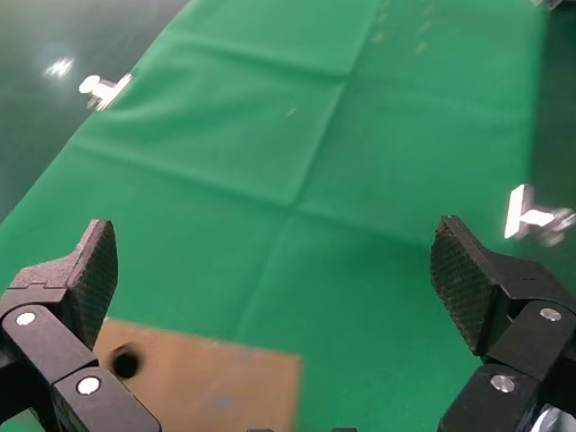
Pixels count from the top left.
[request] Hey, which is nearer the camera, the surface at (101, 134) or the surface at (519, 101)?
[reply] The surface at (101, 134)
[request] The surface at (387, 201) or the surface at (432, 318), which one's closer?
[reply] The surface at (432, 318)
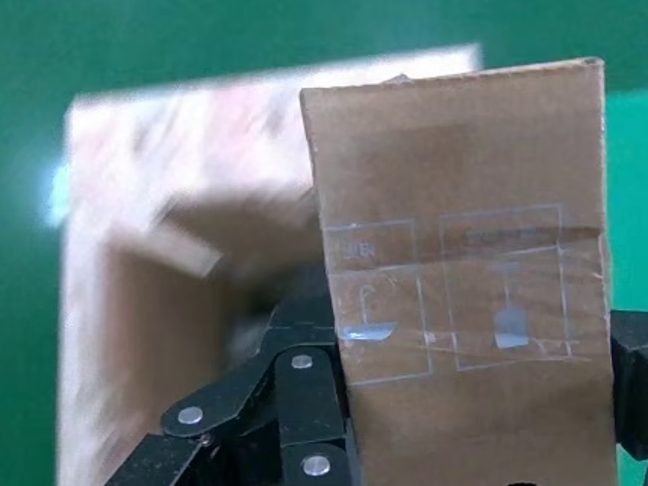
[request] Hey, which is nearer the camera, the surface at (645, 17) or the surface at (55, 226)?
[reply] The surface at (645, 17)
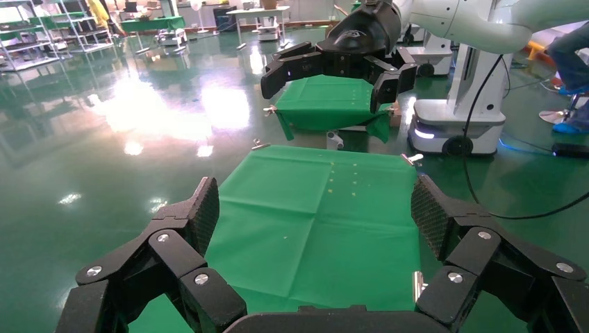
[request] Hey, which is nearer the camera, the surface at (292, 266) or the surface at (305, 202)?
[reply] The surface at (292, 266)
